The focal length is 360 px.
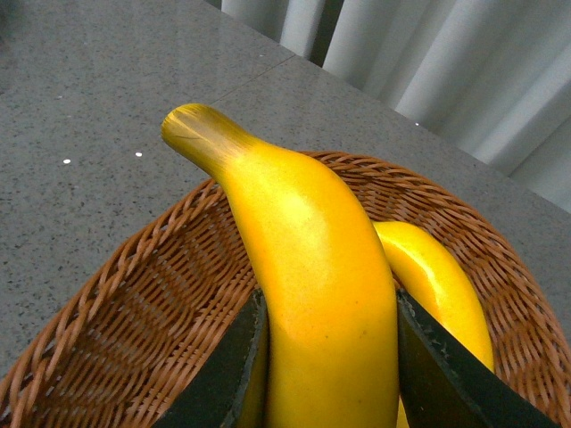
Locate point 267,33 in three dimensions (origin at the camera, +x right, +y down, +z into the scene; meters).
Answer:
(-0.029, -0.277, 0.528)

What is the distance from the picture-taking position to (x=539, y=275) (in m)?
0.33

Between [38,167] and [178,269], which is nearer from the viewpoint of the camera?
[178,269]

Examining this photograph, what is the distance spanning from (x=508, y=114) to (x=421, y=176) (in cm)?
22.7

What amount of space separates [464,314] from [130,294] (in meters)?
0.20

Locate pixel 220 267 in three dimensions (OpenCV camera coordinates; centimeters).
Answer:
(-4.5, 3.4, 24.4)

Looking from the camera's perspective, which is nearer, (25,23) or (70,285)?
(70,285)

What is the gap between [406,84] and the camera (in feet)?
1.47

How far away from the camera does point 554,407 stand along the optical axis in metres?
0.20

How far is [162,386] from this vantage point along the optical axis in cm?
20.1

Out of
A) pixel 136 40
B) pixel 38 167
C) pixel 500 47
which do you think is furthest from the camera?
pixel 136 40

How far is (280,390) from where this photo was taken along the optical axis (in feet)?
0.27

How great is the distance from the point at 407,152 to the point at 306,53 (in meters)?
0.20

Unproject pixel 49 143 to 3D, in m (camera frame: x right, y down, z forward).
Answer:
(-0.199, -0.063, 0.296)

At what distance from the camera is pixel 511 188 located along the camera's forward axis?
0.41 m

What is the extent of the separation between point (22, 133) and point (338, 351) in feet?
1.09

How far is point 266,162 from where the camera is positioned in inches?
3.84

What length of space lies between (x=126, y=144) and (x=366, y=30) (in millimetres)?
313

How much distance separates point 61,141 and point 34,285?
0.13 meters

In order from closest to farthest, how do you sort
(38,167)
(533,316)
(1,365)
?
1. (1,365)
2. (533,316)
3. (38,167)

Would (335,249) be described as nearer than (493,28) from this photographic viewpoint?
Yes

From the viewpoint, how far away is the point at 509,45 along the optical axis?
0.38m

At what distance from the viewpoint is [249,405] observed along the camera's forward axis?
2.62 inches
